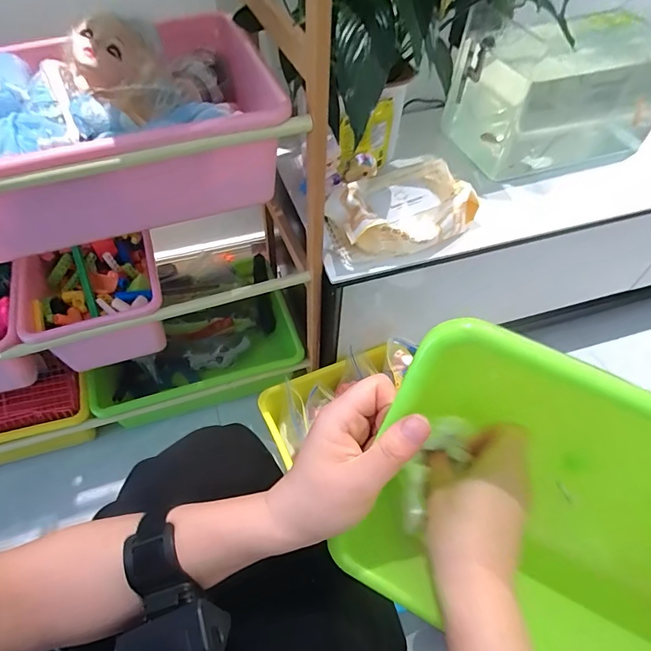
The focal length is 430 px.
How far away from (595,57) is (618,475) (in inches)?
29.92

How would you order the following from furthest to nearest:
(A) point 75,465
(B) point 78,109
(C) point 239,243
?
1. (C) point 239,243
2. (A) point 75,465
3. (B) point 78,109

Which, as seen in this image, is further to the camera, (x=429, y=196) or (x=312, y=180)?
(x=429, y=196)

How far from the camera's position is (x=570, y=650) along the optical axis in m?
0.28

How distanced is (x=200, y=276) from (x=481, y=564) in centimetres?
74.7

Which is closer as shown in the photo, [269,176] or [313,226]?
[269,176]

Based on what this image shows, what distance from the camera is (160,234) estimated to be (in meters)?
0.93

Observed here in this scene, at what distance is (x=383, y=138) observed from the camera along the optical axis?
746 mm

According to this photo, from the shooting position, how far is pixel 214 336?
0.93 metres

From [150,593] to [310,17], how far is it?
20.22 inches

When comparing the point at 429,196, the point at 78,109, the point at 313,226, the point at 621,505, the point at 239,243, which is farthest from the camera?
the point at 239,243

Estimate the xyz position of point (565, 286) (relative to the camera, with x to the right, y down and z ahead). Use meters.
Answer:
(0.467, -0.068, 0.907)

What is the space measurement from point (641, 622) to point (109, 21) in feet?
2.55

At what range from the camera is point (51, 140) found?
40.8 cm

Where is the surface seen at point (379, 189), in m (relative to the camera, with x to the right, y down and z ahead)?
(0.076, -0.193, 0.675)

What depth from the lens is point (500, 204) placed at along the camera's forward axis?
2.462 feet

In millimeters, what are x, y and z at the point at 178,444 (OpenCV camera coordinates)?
(-136, 110, 378)

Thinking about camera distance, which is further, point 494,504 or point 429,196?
point 429,196

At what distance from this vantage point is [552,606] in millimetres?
299

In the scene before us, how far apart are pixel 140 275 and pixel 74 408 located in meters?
0.25

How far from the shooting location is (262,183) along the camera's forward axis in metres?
0.51

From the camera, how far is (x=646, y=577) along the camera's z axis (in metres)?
0.33

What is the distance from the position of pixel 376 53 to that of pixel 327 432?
426 mm
